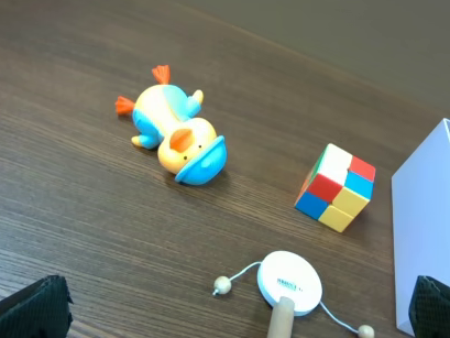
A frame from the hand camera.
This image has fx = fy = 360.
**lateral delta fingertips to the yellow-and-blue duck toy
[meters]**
left: 0.046 m

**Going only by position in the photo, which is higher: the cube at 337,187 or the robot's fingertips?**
the cube at 337,187

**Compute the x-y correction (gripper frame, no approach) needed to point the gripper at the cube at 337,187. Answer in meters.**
right: 0.081 m / down: 0.076 m

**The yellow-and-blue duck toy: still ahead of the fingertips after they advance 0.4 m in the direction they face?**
no

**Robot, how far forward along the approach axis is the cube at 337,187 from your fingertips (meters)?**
approx. 0.193 m

